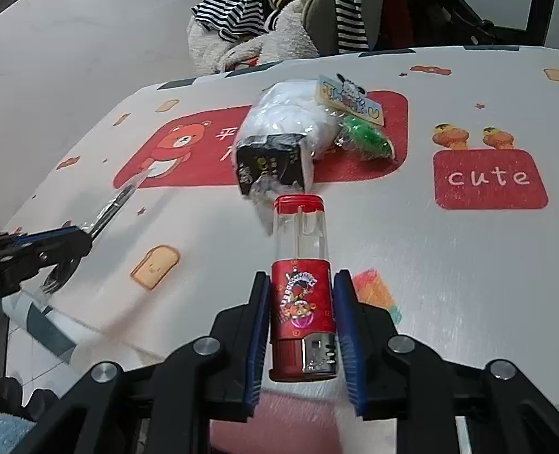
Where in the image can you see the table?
[493, 287]

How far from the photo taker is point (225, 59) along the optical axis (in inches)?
34.59

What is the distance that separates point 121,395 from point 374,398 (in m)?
0.06

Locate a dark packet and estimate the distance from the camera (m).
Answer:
(271, 163), 0.277 m

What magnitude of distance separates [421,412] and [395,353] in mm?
21

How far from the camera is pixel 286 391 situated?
174 millimetres

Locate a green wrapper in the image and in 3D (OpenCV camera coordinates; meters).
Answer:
(364, 139), at (0.070, -0.072, 0.265)

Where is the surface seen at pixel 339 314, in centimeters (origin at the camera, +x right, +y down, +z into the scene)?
(2.0, 2.9, 10.7)

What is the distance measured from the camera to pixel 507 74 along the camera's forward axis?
33.6 centimetres

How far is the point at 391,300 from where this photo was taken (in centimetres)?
19.1

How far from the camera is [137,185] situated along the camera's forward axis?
393mm

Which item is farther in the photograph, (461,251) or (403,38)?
(403,38)

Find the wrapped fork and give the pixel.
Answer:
[112, 207]

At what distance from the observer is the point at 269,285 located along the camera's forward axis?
0.12 meters

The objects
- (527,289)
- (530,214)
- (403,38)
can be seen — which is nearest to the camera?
(527,289)

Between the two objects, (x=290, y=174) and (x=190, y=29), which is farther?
(x=190, y=29)

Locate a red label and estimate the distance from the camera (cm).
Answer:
(301,281), 12.2 cm

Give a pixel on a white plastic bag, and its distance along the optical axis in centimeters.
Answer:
[287,120], 28.5 centimeters

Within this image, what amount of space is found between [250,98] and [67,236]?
36.9cm

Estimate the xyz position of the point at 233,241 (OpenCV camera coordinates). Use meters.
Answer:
(-0.038, 0.012, 0.272)

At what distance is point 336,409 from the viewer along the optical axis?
159mm

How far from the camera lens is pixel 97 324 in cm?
25.1

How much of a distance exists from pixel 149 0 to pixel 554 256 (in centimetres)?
127.7
